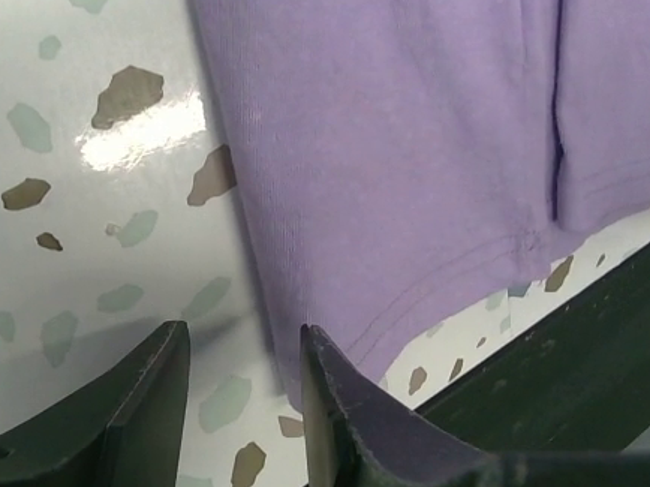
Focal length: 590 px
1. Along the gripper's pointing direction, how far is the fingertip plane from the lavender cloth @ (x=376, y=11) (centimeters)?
Around 7.3 centimeters.
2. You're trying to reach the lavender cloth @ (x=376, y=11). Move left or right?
Right.
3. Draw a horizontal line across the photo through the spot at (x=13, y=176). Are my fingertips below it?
Yes.
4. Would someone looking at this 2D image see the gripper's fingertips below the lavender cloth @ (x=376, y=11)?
Yes.
